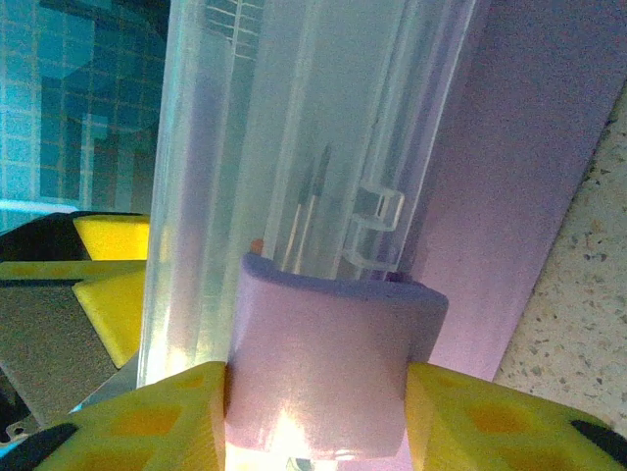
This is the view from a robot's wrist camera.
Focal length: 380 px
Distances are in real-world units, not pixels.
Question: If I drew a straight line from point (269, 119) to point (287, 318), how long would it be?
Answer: I'd say 4.8 centimeters.

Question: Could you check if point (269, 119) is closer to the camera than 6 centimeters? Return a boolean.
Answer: false

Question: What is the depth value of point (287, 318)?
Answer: It's roughly 8.1 centimeters from the lens.

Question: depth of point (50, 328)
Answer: 12.8 centimeters from the camera.

